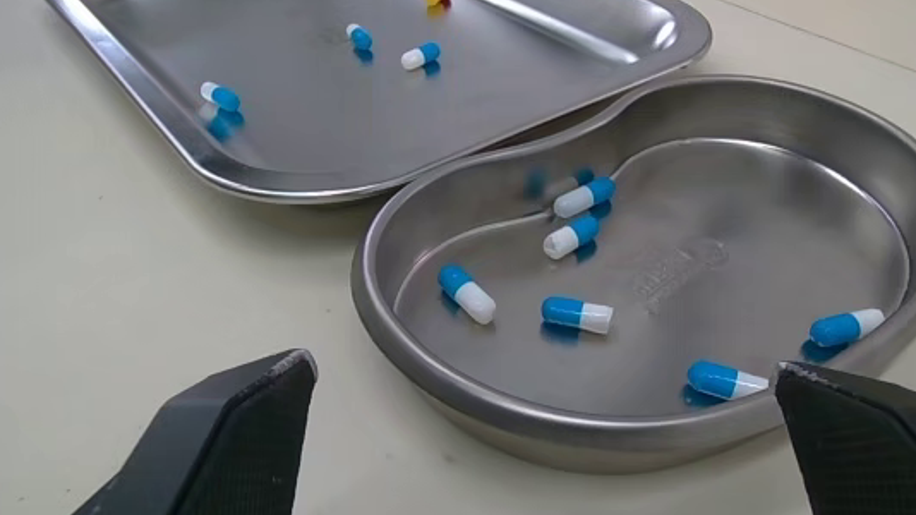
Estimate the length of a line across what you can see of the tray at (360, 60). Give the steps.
Real size ≈ 22.1 cm
Endpoints: (103, 60), (693, 60)
Apparent size = 693 − 103 = 590 px
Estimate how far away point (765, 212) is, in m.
0.21
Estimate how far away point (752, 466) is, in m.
0.15
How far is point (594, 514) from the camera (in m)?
0.14
